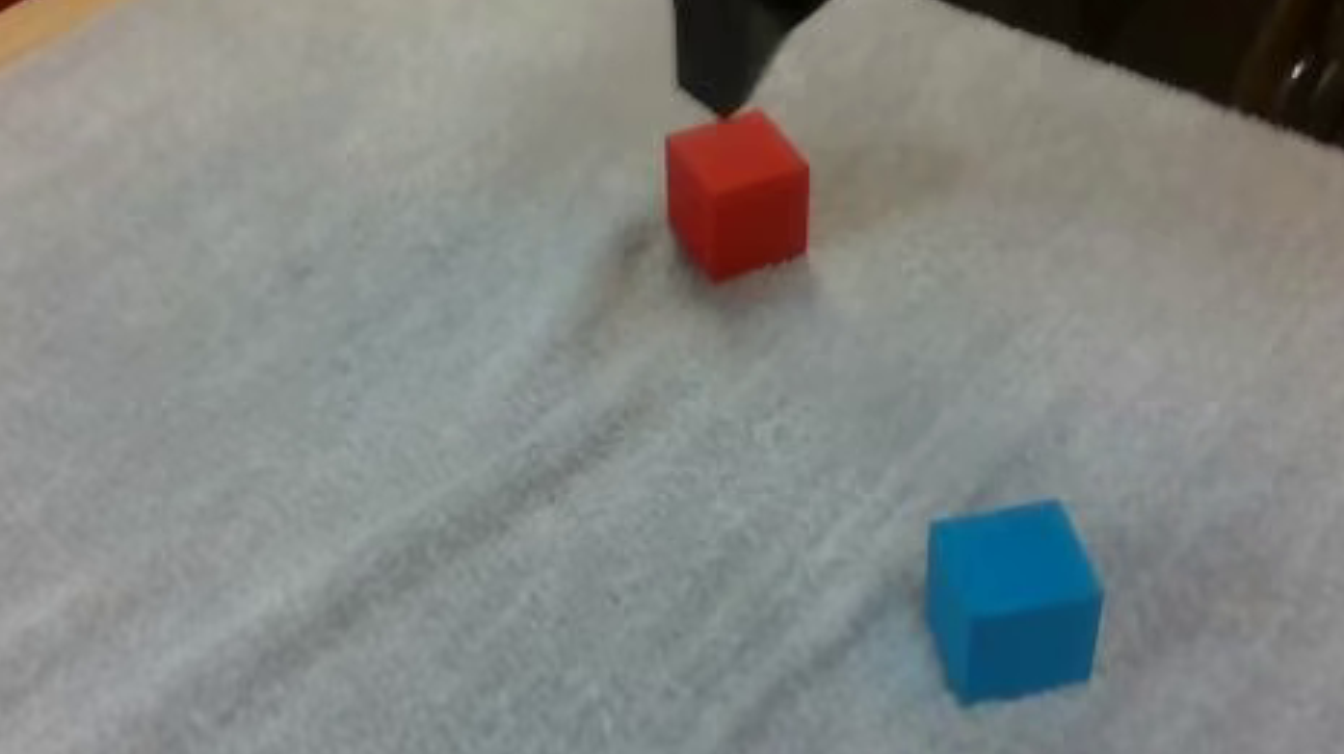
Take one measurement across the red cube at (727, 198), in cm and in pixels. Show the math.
True size ≈ 5.2 cm
Opposite edges: (672, 214), (808, 175)
Apparent size = √((808 - 672)² + (214 - 175)²) = 141 px
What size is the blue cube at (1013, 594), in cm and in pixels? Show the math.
True size ≈ 5.3 cm
Opposite edges: (999, 512), (1030, 692)
Apparent size = √((1030 - 999)² + (692 - 512)²) = 183 px
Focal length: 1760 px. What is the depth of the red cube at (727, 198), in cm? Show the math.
Distance = focal length × true size / apparent size = 1760 × 5.2 / 141 = 64.9 cm
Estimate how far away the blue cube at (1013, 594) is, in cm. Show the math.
Distance = focal length × true size / apparent size = 1760 × 5.3 / 183 = 51.0 cm
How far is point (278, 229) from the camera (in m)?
0.653
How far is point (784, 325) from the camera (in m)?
0.620
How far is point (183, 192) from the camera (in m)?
0.666
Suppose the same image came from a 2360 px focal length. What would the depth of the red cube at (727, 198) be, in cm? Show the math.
Distance = focal length × true size / apparent size = 2360 × 5.2 / 141 = 87.0 cm
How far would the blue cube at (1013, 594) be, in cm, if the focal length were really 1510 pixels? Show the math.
Distance = focal length × true size / apparent size = 1510 × 5.3 / 183 = 43.7 cm
